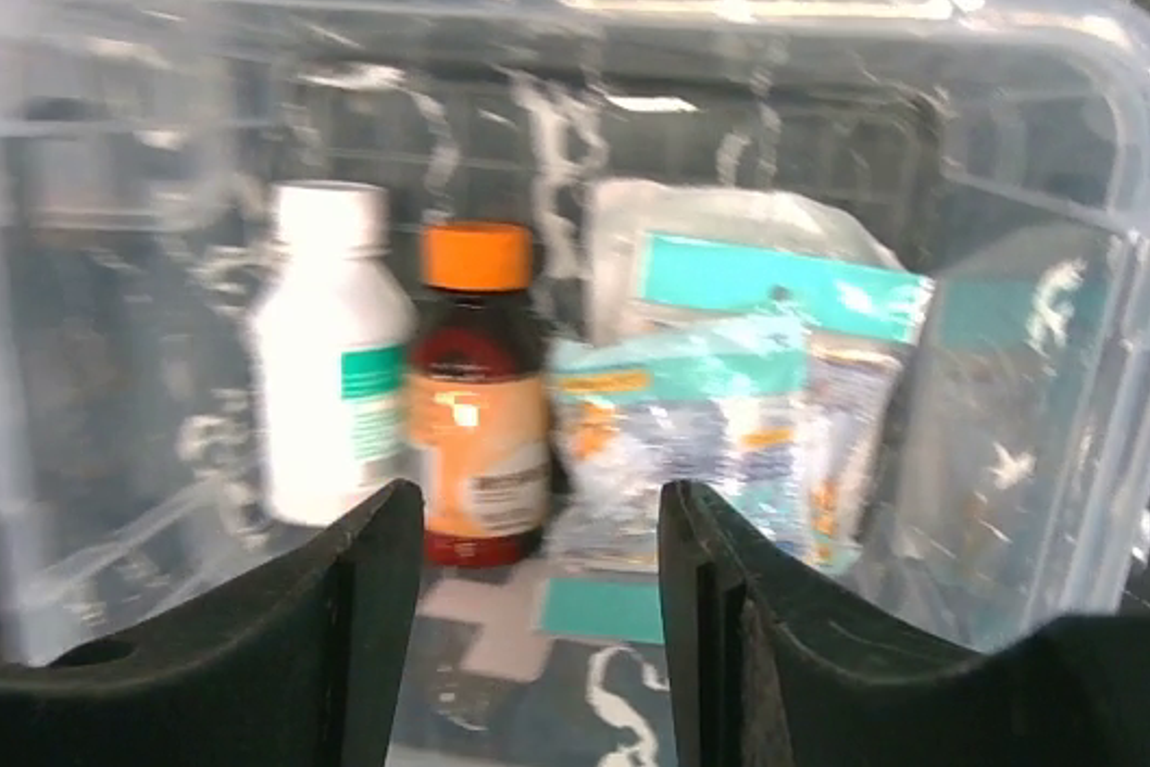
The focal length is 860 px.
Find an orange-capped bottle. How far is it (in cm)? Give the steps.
Pixel: (477, 424)
Opposite edges: (469, 222), (484, 565)
Apparent size = √((484 - 469)² + (565 - 222)²) = 343 px
Actual size ≈ 9.9 cm
Depth = focal length · actual size / apparent size = 860 · 9.9 / 343 = 24.8 cm
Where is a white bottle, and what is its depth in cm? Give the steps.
Pixel: (335, 320)
Opposite edges: (254, 348), (402, 361)
Apparent size = √((402 - 254)² + (361 - 348)²) = 149 px
Actual size ≈ 4.4 cm
Depth = focal length · actual size / apparent size = 860 · 4.4 / 149 = 25.4 cm
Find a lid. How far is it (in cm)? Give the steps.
Pixel: (477, 255)
Opposite edges: (425, 256), (529, 256)
Apparent size = 529 - 425 = 104 px
Actual size ≈ 2.9 cm
Depth = focal length · actual size / apparent size = 860 · 2.9 / 104 = 24.0 cm
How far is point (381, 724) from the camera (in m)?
0.12
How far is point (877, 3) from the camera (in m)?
0.13
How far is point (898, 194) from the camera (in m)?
0.25
